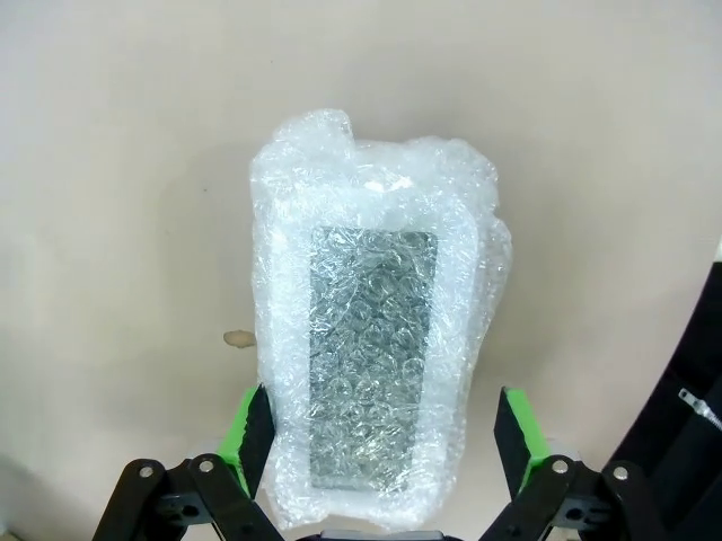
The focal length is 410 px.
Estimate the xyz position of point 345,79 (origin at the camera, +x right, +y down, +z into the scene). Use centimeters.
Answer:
(-0.6, -8.6, 16.0)

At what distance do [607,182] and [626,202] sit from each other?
1.6 centimetres

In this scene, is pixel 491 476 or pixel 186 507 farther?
pixel 491 476

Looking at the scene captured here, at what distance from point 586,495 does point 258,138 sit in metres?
0.174

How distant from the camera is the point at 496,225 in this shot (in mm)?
132

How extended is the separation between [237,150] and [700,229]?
0.250 metres

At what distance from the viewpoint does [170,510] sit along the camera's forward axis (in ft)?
0.274

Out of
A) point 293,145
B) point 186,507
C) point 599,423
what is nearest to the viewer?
point 186,507

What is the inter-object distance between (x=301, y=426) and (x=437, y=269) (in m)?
0.077

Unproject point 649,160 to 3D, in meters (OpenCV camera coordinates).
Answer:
(0.148, -0.062, 0.167)

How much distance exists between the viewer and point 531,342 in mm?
192

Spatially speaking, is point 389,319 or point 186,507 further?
point 389,319

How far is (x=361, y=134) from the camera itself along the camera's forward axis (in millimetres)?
166

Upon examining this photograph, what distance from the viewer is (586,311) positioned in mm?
188

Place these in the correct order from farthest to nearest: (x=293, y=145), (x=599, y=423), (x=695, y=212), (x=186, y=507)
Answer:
(x=599, y=423)
(x=695, y=212)
(x=293, y=145)
(x=186, y=507)

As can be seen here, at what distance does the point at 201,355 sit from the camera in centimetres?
19.3

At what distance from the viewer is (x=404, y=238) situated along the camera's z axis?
12.8 cm

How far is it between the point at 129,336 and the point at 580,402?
0.819ft

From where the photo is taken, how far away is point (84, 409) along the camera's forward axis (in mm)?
204

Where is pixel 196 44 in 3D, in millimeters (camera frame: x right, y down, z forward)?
(-74, -107, 154)

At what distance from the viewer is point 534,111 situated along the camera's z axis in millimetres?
163

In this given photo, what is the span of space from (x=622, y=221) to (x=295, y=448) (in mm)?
186

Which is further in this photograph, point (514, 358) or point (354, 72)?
point (514, 358)
